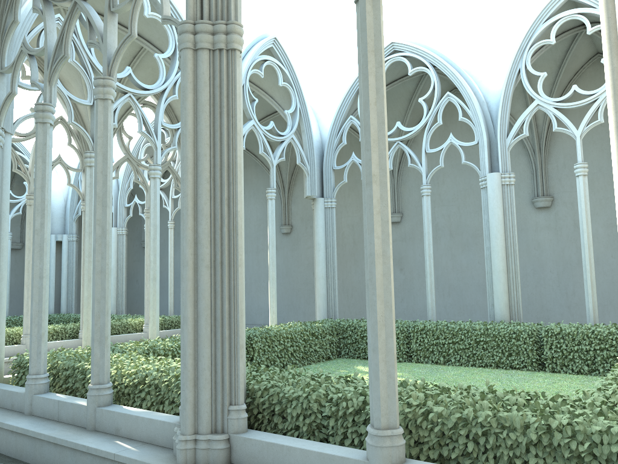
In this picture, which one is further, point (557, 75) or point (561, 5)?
point (557, 75)

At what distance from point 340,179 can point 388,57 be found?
6292 millimetres

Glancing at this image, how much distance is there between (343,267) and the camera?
1881cm

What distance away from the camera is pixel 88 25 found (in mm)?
6207

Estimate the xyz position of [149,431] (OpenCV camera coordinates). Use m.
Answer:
(-1.46, 1.83, 4.90)

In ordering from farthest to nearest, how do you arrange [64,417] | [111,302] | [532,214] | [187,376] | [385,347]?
[111,302] > [532,214] > [64,417] > [187,376] > [385,347]

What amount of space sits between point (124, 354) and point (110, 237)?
1753mm

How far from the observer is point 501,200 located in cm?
1136

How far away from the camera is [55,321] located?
1998cm

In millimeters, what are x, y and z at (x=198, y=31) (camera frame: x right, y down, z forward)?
(-960, -1740, 4639)

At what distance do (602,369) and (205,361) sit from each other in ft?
25.5

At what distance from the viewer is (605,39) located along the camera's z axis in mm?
2922

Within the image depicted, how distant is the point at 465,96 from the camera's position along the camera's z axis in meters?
12.2

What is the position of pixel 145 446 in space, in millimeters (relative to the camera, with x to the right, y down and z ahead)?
(-1475, 1926, 4819)

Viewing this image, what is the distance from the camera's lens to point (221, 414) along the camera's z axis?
4.35 m

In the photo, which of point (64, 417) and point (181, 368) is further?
point (64, 417)

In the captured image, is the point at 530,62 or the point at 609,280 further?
the point at 609,280

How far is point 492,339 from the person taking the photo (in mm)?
10443

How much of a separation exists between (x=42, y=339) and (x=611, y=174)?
1381 cm

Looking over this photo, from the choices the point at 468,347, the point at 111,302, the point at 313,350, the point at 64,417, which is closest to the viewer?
the point at 64,417

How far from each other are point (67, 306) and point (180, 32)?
1926 centimetres

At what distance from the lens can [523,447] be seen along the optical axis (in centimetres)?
339

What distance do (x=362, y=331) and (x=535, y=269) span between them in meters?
5.93
